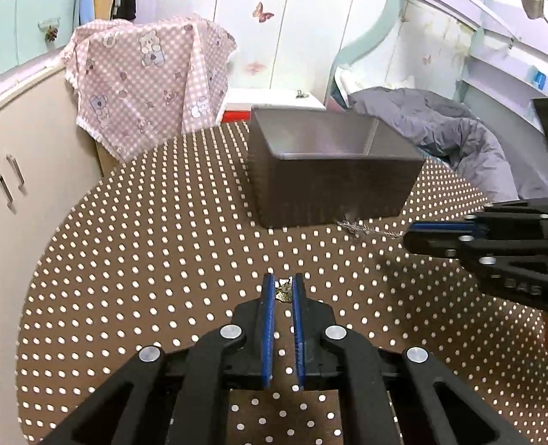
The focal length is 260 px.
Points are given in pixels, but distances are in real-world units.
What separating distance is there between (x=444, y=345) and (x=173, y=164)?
295mm

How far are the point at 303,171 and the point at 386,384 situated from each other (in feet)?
0.462

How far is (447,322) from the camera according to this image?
16.0 centimetres

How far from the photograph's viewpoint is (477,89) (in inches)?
54.60

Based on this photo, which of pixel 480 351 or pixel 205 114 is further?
pixel 205 114

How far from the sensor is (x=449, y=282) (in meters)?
0.188

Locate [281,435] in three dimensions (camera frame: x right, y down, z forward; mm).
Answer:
(3, 110, 103)

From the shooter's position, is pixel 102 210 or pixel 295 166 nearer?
pixel 295 166

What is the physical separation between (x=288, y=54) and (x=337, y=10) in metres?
0.433

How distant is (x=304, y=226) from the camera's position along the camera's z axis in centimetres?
21.8

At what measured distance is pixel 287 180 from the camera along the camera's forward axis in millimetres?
179

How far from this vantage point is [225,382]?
0.064m

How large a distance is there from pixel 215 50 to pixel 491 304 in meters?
1.296

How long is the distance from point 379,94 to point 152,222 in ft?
4.789

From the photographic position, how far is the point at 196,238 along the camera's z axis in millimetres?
193

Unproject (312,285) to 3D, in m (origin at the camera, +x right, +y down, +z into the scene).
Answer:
(0.026, 0.044, 0.177)

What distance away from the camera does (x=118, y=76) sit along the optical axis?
678mm

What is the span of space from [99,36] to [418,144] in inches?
54.44

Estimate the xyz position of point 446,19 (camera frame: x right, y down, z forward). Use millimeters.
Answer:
(1222, -1451, 1143)

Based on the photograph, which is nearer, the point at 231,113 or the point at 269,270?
the point at 269,270

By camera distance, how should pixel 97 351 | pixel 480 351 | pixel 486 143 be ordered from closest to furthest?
1. pixel 97 351
2. pixel 480 351
3. pixel 486 143

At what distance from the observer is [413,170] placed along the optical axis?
0.200 metres

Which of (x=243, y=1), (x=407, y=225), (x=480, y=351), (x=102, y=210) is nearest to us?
(x=480, y=351)
